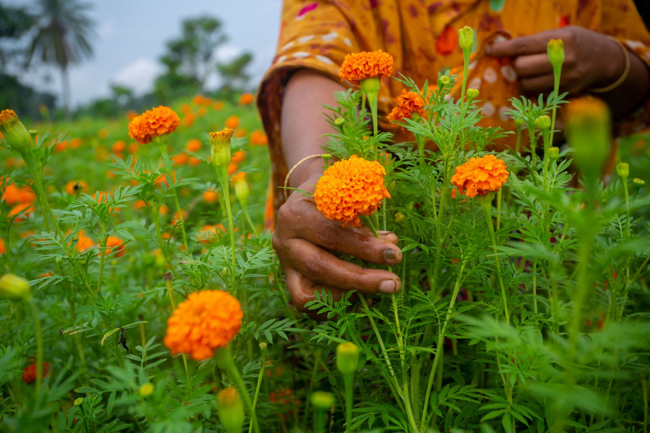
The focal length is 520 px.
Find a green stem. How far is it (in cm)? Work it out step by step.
Location: (441, 344)
Edges: (420, 427), (463, 261)
Size in the image = sqrt((463 - 420)^2 + (427 - 261)^2) = 171 px
Real size ≈ 12.1 cm
Distance from the camera = focal length * real size / size in the image = 520 * 12.1 / 171 = 36.8 cm
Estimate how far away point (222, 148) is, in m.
0.401
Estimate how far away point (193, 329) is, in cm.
29.7
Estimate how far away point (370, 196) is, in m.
0.349
